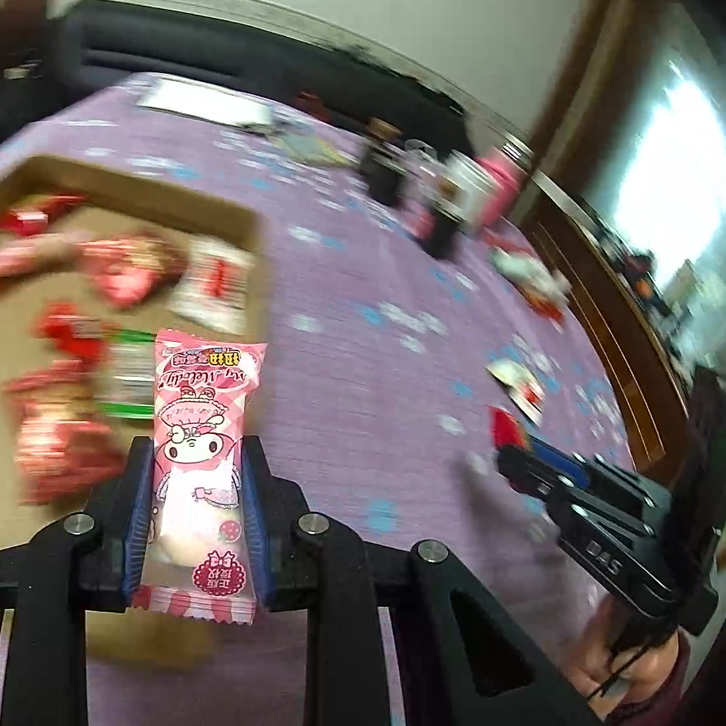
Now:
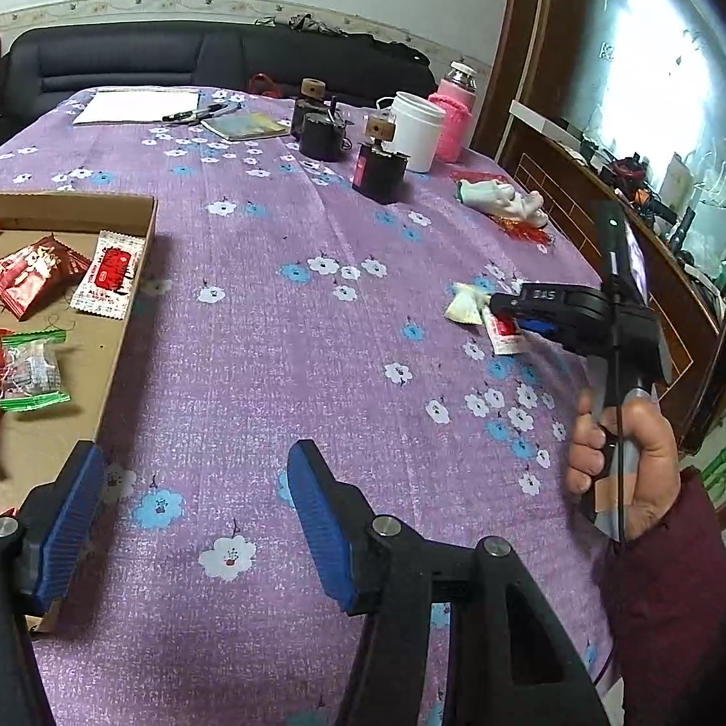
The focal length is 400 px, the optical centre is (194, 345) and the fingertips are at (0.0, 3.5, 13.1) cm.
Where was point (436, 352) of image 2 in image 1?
[478, 410]
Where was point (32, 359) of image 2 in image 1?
[141, 360]
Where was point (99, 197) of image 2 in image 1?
[202, 197]
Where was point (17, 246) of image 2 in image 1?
[110, 229]
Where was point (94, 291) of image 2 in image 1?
[198, 297]
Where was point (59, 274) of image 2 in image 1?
[161, 271]
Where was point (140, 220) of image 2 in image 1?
[238, 231]
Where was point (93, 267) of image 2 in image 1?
[191, 271]
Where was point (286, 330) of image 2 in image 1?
[365, 370]
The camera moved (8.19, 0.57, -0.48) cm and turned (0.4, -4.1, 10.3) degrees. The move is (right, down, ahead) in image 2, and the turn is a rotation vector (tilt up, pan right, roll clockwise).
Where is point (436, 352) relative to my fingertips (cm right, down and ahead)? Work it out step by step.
In image 1: (478, 410)
Lens distortion: too large to triangulate
Depth by eye ≈ 25.6 cm
Right of the camera ≈ 17.8 cm
Down from the camera ≈ 0.6 cm
From the fingertips = (right, down, depth) - fingertips = (17.8, 0.6, 25.6) - (0.0, 3.5, 13.1) = (17.8, -2.9, 12.5) cm
Would the fingertips close on that exact spot? no
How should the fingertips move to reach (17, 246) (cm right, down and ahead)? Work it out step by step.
In image 1: (110, 229)
Lens distortion: too large to triangulate
Depth by eye ≈ 30.5 cm
Right of the camera ≈ -14.9 cm
Down from the camera ≈ -8.3 cm
From the fingertips = (right, down, depth) - fingertips = (-14.9, -8.3, 30.5) - (0.0, 3.5, 13.1) = (-14.9, -11.8, 17.4) cm
Would the fingertips close on that exact spot? no
